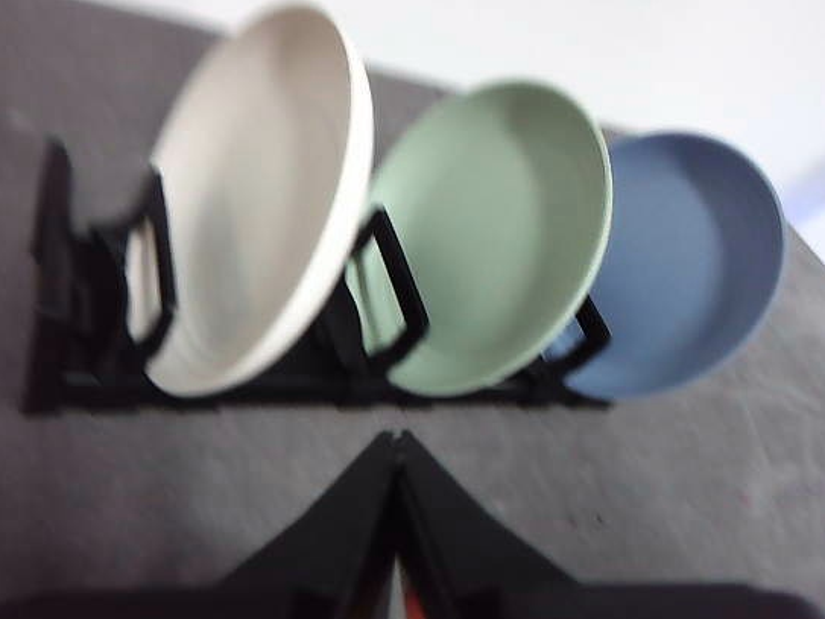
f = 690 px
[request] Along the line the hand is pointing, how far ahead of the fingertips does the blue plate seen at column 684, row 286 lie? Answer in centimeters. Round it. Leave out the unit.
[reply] 36
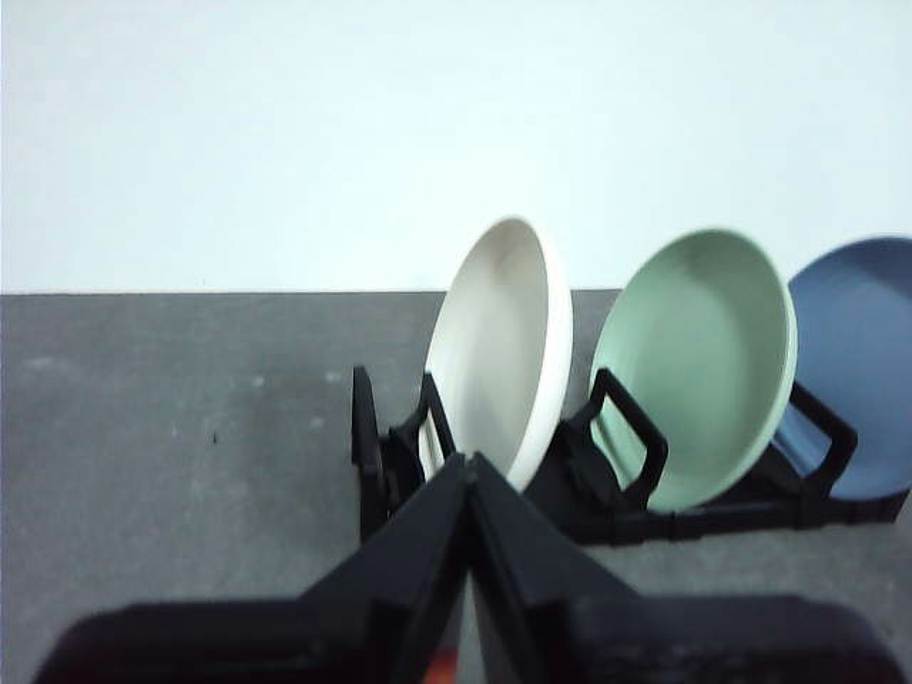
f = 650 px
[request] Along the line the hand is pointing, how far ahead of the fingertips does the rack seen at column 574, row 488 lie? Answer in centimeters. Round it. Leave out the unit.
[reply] 30
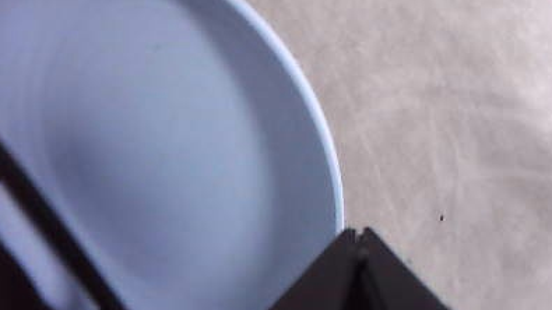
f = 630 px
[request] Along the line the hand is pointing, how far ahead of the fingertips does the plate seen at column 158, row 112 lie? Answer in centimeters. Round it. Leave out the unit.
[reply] 16
